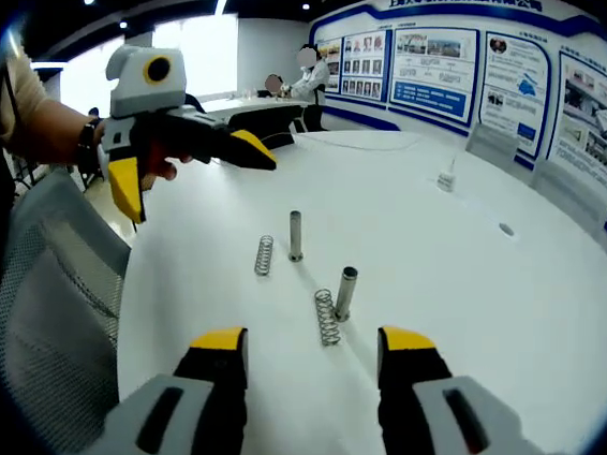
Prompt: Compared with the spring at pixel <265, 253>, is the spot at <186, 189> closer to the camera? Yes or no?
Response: No.

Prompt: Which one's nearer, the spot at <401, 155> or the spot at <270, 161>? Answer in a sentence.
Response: The closer one is the spot at <270, 161>.

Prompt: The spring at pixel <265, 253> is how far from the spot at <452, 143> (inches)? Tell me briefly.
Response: ~93.6 inches

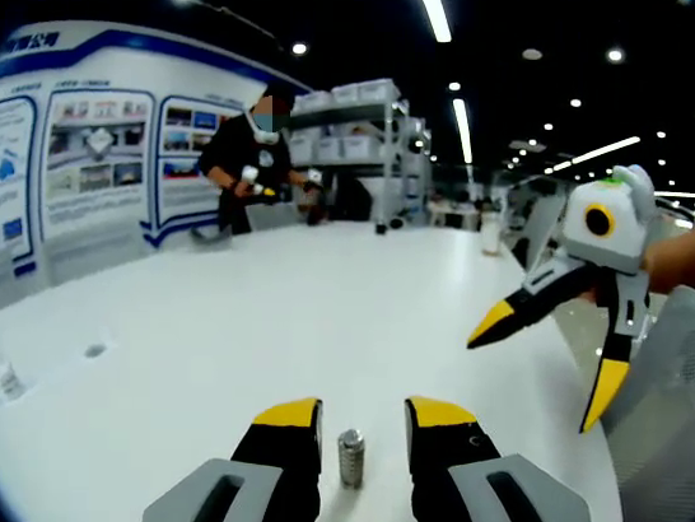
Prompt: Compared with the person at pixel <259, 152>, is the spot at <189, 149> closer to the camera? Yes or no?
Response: No.

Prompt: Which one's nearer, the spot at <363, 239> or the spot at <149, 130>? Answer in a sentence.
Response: The closer one is the spot at <363, 239>.

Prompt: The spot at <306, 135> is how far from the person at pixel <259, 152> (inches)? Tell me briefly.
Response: ~66.4 inches

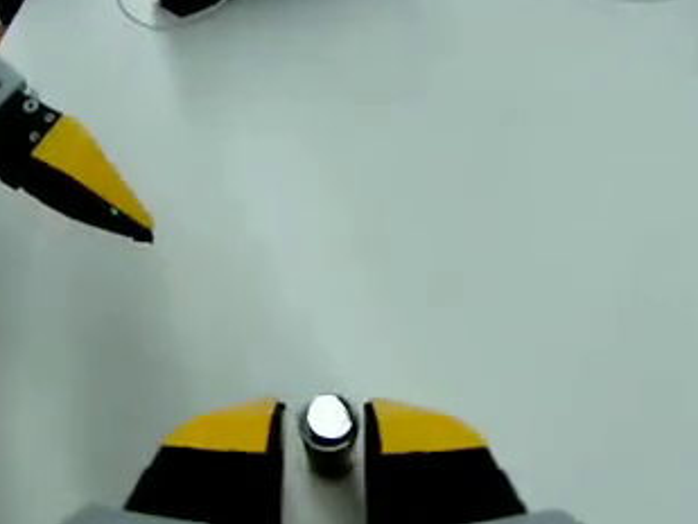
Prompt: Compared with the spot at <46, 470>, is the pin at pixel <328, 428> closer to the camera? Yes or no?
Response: Yes.

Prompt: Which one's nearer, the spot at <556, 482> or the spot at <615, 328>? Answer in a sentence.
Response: The closer one is the spot at <556, 482>.

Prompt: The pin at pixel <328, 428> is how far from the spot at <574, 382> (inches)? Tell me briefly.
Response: ~4.6 inches

